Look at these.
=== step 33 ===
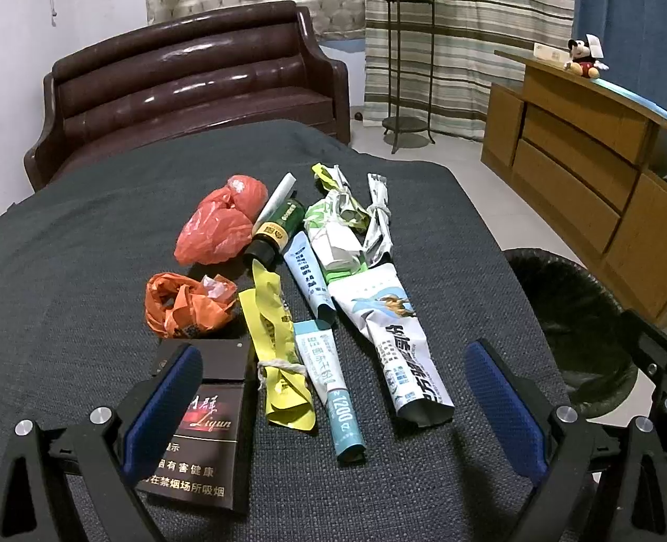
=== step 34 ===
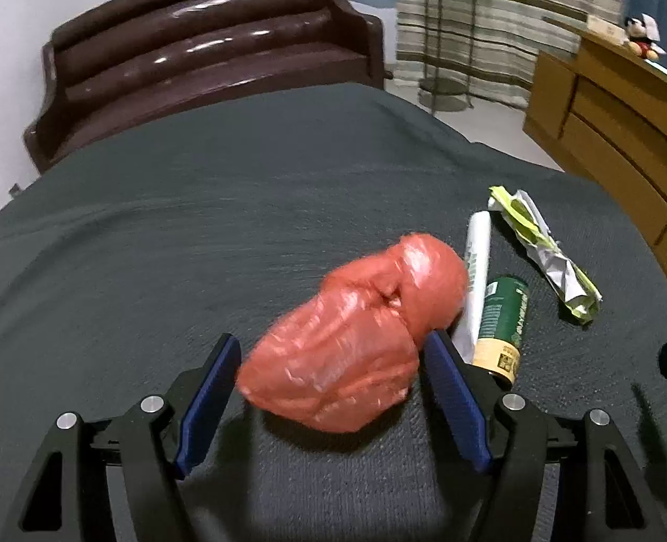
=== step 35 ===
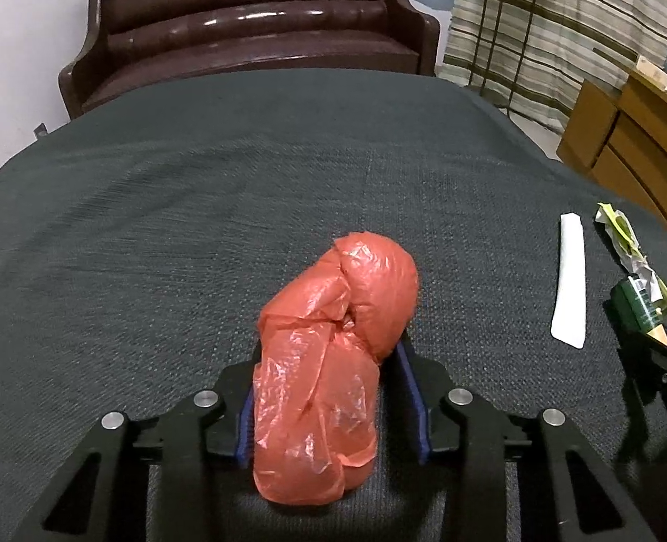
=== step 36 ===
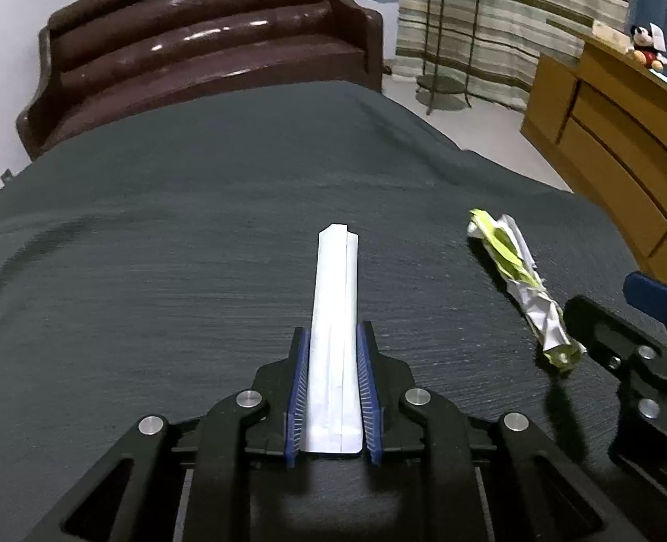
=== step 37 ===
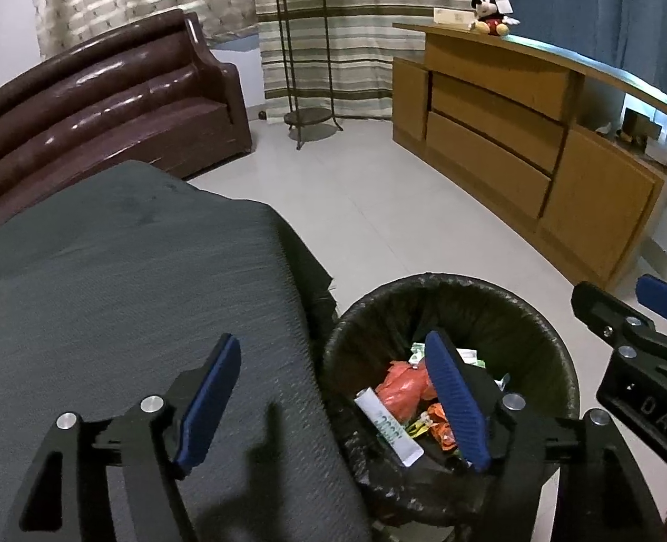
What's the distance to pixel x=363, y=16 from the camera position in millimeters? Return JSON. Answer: {"value_mm": 1412}
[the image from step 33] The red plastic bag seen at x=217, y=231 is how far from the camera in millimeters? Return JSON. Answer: {"value_mm": 203}
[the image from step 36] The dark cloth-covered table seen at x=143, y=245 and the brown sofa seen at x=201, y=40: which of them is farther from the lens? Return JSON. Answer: {"value": "brown sofa"}
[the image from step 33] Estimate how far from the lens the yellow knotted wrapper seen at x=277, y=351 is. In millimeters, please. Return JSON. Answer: {"value_mm": 150}
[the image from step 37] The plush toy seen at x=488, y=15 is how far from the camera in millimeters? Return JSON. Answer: {"value_mm": 841}
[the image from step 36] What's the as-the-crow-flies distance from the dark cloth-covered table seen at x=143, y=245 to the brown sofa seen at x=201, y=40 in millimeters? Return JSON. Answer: {"value_mm": 1752}
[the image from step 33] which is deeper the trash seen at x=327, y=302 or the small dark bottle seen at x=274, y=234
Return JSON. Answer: {"value": "small dark bottle"}
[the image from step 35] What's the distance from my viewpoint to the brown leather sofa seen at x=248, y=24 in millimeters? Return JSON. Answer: {"value_mm": 1322}
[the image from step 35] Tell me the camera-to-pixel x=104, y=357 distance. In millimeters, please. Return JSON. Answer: {"value_mm": 121}
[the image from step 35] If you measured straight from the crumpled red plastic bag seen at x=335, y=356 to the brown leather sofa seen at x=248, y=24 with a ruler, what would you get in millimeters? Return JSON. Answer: {"value_mm": 1878}
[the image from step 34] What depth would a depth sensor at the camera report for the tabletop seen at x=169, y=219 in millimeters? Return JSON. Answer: {"value_mm": 207}
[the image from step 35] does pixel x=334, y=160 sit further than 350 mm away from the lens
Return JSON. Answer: {"value": false}
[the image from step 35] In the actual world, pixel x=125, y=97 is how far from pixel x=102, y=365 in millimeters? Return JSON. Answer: {"value_mm": 442}
